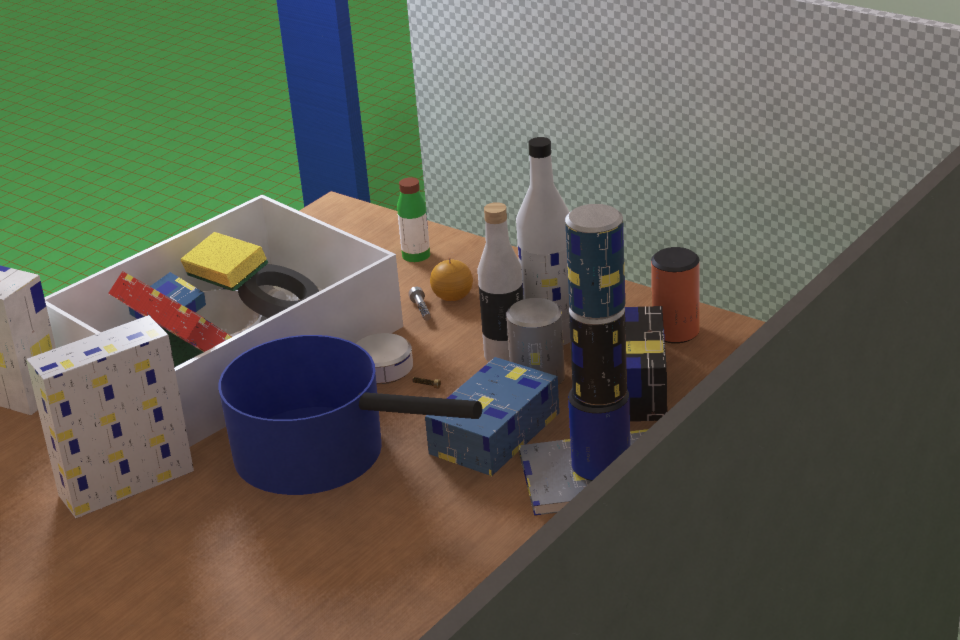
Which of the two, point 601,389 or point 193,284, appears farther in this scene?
point 193,284

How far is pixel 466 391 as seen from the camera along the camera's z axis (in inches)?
89.58

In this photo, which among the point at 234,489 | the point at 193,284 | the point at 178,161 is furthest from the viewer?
the point at 178,161

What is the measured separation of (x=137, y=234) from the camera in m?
4.720

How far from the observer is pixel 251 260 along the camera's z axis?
2496 mm

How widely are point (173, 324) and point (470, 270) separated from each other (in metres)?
0.483

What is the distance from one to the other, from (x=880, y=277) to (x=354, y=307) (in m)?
0.810

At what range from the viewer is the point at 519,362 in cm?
234.9

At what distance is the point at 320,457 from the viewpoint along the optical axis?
2183 millimetres

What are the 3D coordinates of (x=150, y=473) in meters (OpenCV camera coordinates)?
(-0.419, 0.195, 2.231)

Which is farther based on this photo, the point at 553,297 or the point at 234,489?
the point at 553,297

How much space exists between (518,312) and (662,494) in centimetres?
73.6

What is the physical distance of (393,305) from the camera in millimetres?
2510

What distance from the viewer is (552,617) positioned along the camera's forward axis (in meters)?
1.523

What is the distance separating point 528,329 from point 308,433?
0.340 meters

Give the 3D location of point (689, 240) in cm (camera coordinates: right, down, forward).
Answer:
(33.8, -12.8, 283.5)

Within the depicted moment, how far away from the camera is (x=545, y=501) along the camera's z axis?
84.15 inches
